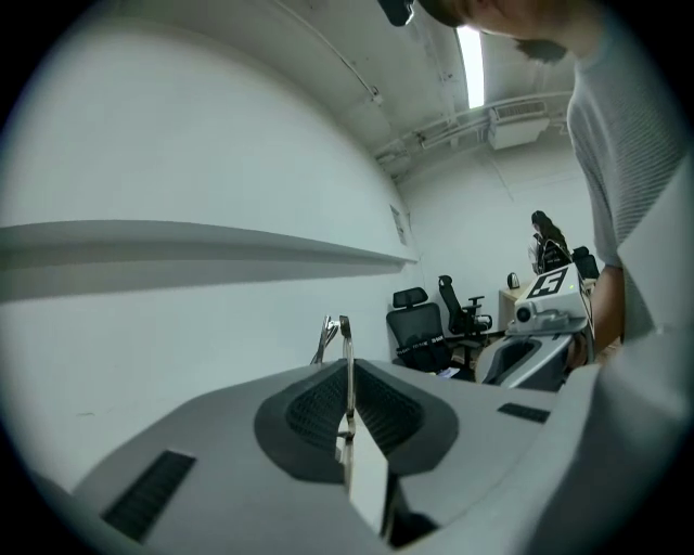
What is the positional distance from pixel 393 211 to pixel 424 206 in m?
0.868

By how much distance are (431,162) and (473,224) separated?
1346mm

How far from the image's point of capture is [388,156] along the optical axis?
2.127 metres

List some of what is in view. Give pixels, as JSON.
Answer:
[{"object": "glasses", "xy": [350, 373]}]

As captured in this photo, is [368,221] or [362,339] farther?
[368,221]

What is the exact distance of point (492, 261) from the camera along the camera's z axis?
6.293 ft

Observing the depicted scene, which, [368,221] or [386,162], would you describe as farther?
[386,162]

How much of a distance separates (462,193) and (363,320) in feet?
8.320

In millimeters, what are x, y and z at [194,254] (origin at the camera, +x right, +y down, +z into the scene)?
(-533, -77, 451)

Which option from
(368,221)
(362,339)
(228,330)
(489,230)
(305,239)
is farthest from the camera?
(489,230)

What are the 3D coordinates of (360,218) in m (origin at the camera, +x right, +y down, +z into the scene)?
(0.110, -0.449, 1.229)

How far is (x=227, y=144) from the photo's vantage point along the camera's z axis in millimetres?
457

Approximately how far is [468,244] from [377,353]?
2127 mm

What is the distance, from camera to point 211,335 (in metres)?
0.445

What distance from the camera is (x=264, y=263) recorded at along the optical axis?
67.5 cm

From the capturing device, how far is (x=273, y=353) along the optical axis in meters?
0.614

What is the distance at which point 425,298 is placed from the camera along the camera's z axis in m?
1.515

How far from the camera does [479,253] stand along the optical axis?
6.664 feet
